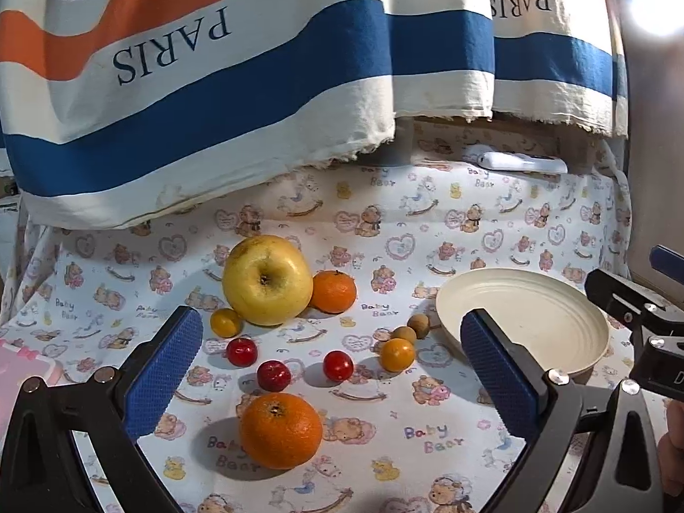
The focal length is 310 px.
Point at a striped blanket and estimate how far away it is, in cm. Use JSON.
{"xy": [151, 49], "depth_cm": 22.4}
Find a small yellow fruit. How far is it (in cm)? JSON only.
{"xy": [226, 323], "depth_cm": 26.0}
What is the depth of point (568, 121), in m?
0.280
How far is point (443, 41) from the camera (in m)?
0.247
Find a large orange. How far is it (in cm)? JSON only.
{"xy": [279, 427], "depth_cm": 13.7}
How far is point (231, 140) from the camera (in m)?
0.245
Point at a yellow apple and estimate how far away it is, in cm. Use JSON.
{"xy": [268, 284], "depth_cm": 26.5}
